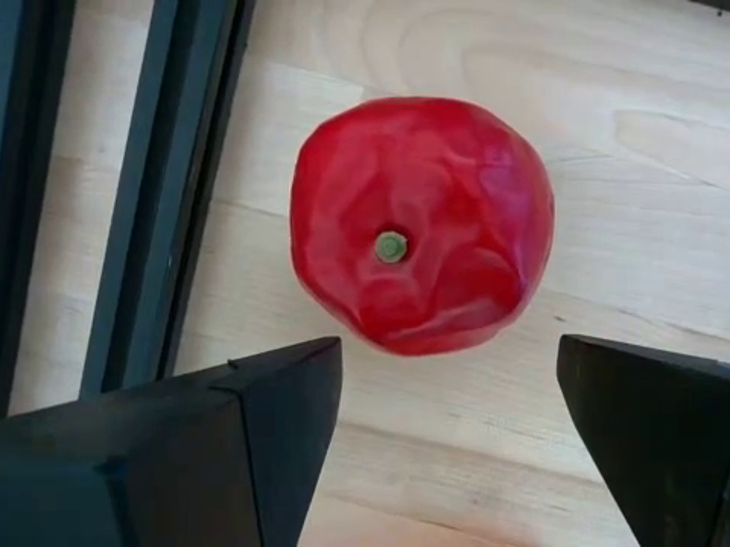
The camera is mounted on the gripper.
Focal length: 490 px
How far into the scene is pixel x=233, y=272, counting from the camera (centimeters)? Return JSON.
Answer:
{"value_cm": 17.1}
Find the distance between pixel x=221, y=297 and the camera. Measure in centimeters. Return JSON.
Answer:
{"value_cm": 17.2}
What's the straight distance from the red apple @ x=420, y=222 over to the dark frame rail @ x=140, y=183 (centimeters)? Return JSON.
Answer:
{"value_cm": 9.3}
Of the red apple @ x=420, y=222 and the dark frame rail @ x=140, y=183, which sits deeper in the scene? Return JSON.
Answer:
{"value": "dark frame rail"}
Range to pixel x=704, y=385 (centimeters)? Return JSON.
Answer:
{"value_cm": 6.5}
